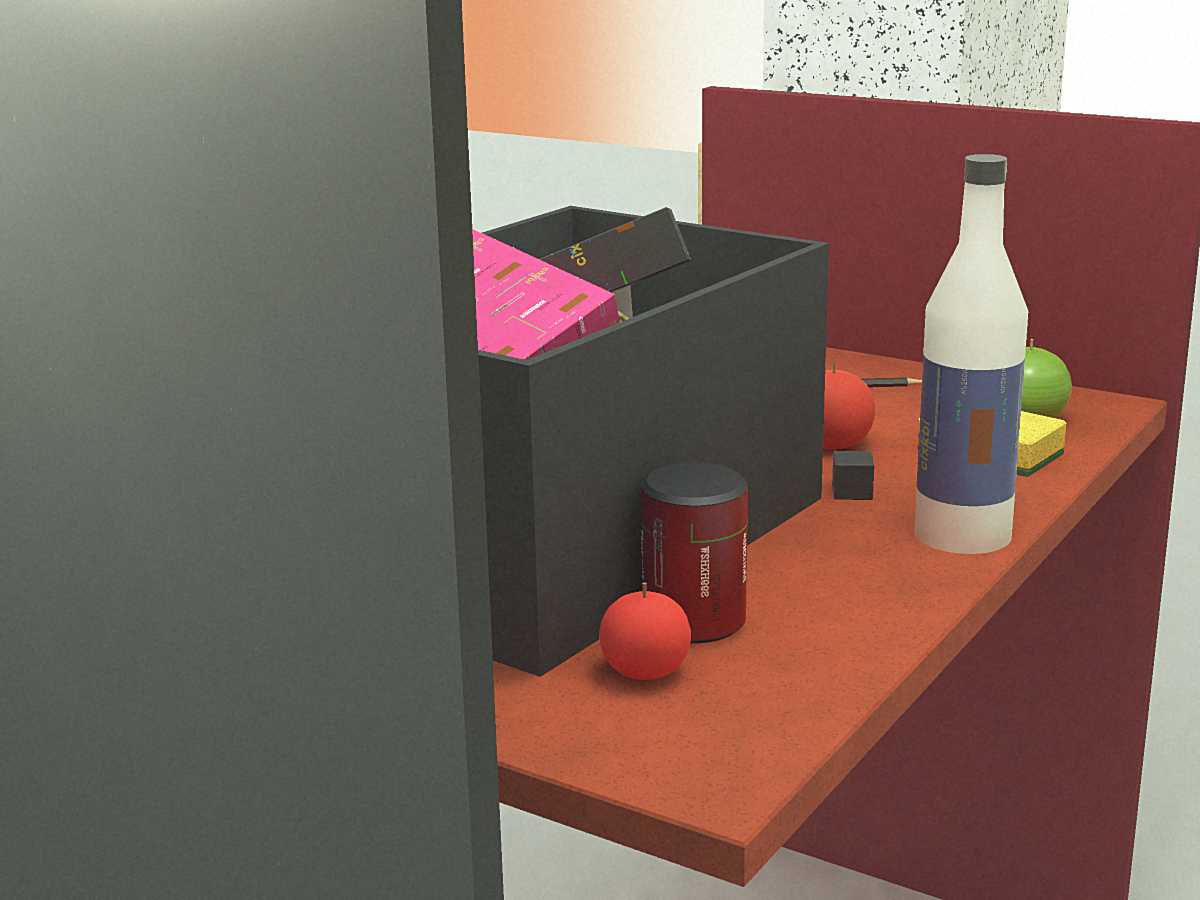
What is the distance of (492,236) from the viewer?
4.555 feet

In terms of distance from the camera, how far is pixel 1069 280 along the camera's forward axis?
5.380ft

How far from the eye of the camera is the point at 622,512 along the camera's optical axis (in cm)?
116.8

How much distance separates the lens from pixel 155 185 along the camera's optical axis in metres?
0.658

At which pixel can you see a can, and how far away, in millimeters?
(697, 544), 1137 millimeters

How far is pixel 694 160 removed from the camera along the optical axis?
242.25 inches

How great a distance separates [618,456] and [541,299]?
12.3cm

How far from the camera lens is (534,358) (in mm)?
1063

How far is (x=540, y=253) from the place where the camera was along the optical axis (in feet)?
4.740

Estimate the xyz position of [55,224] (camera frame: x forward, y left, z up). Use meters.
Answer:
(0.697, 0.227, 0.094)

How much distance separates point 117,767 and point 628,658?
0.389 m

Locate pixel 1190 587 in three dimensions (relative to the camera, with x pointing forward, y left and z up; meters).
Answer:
(2.718, -0.959, -0.223)

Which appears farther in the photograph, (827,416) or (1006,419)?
(827,416)

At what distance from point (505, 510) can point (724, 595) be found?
17.0 cm

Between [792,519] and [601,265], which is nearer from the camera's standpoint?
[601,265]

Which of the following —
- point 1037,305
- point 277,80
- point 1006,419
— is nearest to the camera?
point 277,80

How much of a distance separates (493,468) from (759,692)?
0.750 feet

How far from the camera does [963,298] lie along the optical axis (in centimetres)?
123.9
